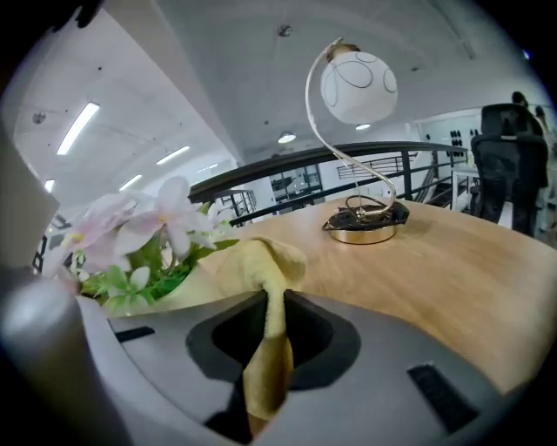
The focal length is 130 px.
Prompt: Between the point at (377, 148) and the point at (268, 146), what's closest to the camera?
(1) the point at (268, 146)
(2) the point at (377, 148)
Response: 2

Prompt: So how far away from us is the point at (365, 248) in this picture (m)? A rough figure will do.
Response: 0.2 m

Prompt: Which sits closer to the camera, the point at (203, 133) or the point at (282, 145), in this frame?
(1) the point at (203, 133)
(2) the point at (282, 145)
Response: 1

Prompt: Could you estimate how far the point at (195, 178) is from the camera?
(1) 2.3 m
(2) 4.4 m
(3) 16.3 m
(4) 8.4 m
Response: 2

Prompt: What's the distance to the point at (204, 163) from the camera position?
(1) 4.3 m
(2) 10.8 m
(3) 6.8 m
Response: 1

